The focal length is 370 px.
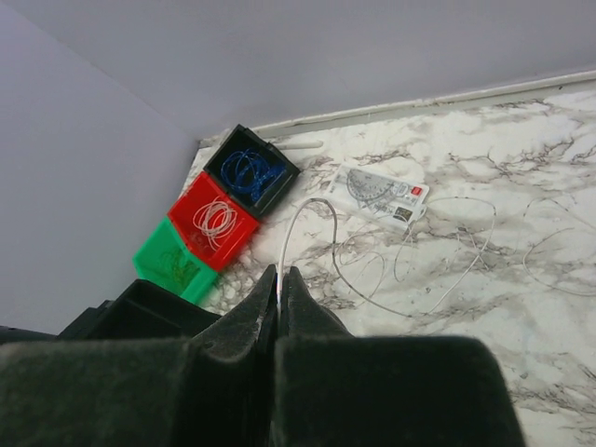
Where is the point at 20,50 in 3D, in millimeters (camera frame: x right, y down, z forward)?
(-540, -337, 694)

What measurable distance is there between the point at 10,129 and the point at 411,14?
2.414 feet

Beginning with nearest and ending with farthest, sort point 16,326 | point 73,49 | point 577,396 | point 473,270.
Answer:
point 577,396
point 473,270
point 16,326
point 73,49

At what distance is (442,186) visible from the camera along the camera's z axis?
523 millimetres

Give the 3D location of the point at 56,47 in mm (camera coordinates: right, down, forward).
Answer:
(-503, -368, 741)

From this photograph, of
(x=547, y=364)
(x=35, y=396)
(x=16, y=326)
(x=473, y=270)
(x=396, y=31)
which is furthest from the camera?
(x=16, y=326)

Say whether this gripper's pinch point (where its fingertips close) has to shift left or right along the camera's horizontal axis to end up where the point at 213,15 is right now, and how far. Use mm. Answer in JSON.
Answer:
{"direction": "left", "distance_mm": 133}

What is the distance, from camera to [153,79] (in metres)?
0.80

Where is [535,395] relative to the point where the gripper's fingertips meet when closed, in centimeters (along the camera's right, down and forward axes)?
(24.6, 15.3, 22.0)

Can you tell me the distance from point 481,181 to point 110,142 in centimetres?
77.3

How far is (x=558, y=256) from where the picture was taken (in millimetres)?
407

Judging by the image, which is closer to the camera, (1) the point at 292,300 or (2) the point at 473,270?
(1) the point at 292,300

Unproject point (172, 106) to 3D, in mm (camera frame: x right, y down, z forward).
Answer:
(-310, -289, 879)

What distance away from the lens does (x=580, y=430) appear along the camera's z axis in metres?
0.34

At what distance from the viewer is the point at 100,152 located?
2.671 ft

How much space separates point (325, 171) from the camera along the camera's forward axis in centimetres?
66.5

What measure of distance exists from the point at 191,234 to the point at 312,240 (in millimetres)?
286

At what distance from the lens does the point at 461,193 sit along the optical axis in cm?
50.2

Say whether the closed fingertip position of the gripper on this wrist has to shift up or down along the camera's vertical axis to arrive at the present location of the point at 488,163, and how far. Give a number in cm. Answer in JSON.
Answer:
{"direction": "up", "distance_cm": 10.6}

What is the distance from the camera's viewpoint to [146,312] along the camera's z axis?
0.23m

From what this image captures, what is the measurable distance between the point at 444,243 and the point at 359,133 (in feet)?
0.88

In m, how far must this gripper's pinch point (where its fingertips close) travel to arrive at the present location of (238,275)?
0.55

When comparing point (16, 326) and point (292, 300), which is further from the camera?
point (16, 326)

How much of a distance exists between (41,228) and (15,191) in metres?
0.08

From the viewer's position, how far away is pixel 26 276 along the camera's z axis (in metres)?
0.71

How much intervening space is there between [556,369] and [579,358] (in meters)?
0.02

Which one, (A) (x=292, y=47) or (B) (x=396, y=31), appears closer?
(B) (x=396, y=31)
